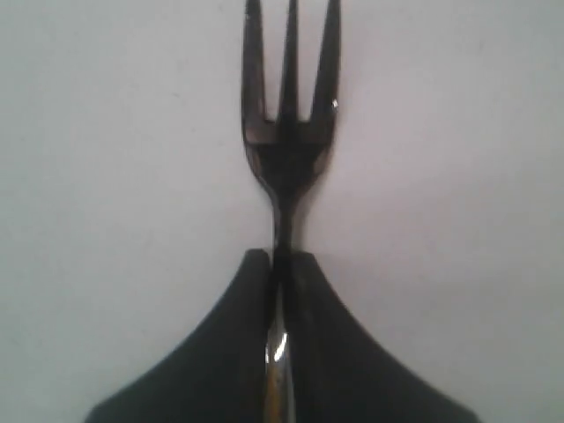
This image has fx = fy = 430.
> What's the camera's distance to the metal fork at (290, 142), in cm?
11.6
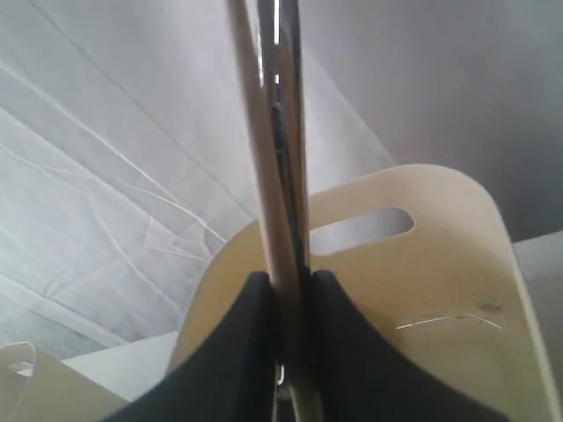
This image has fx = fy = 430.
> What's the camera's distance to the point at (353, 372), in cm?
6.8
